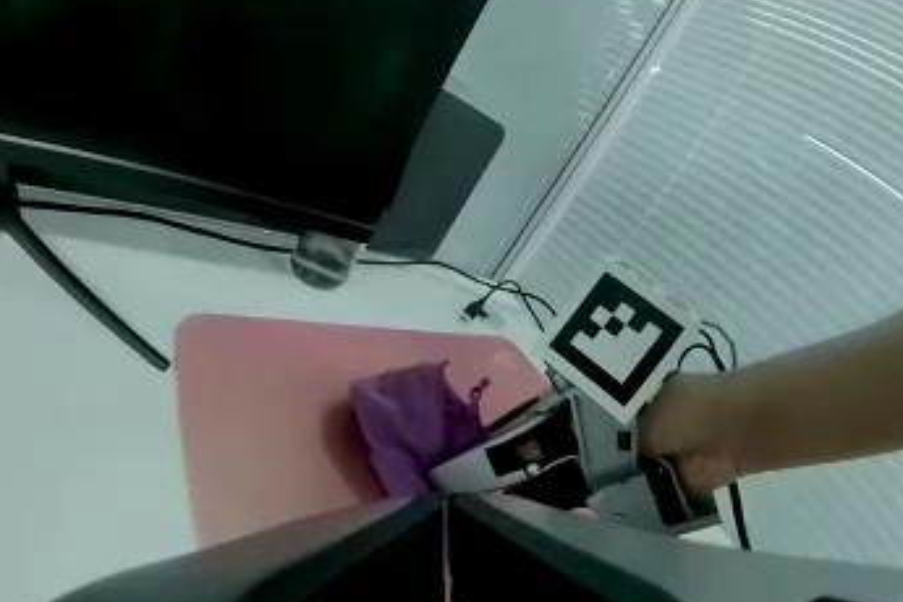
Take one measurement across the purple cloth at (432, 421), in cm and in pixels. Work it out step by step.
Real span: about 8.9 cm
Opposite edges: (362, 445), (481, 406)
Span in the image = sqrt((481 - 362)^2 + (445 - 406)^2) = 125 px
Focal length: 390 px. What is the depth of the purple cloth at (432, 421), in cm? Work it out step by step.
Distance from the camera = focal length * real span / span in the image = 390 * 8.9 / 125 = 27.8 cm
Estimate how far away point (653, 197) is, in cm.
62.7
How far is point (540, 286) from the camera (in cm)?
77.9
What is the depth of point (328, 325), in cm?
38.9
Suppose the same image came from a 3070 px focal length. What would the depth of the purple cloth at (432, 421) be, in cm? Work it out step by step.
Distance from the camera = focal length * real span / span in the image = 3070 * 8.9 / 125 = 218.6 cm
